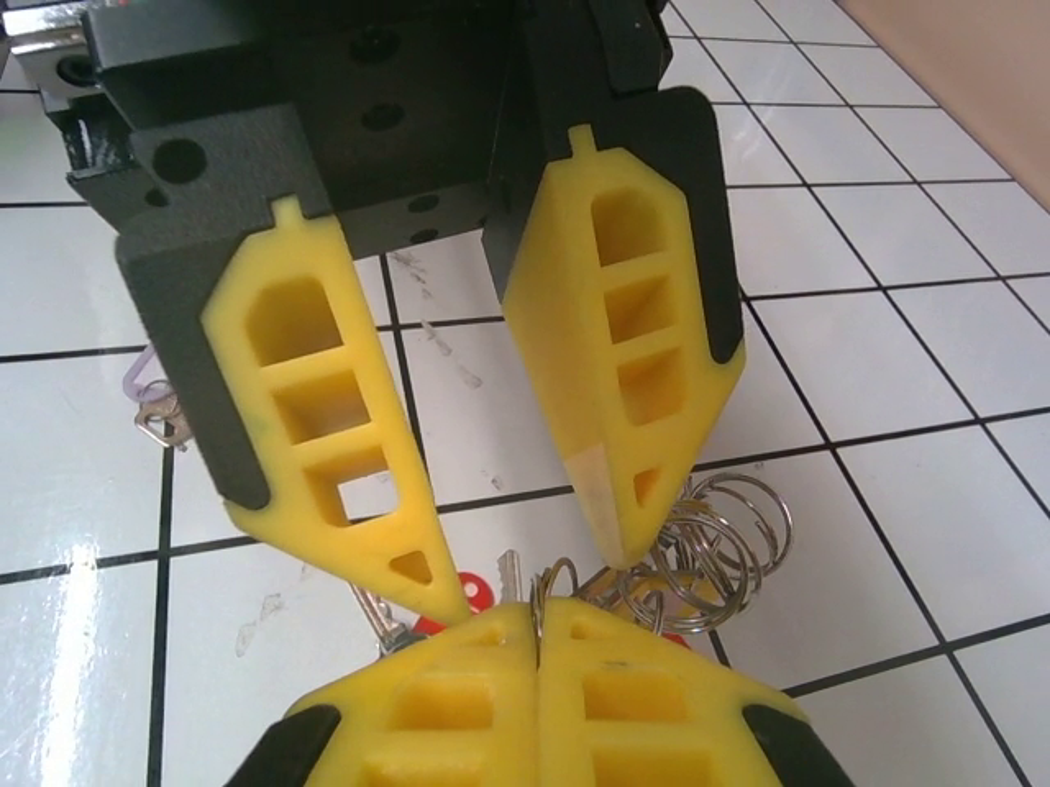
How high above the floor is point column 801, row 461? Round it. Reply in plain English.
Its height is 0 inches.
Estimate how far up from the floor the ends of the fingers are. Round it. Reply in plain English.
The tips are 6 inches up.
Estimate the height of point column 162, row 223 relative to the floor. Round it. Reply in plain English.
It's 7 inches up.
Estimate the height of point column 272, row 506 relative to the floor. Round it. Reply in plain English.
It's 6 inches up.
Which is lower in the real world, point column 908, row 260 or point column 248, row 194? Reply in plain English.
Point column 908, row 260 is lower.
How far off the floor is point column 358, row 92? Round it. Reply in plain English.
It's 8 inches up.
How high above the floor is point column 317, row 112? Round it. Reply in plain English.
Its height is 7 inches.
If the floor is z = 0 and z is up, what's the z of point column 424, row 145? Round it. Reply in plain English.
It's 7 inches up.
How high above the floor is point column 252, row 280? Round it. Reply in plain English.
It's 7 inches up.
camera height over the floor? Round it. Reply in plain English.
The camera is at 10 inches.
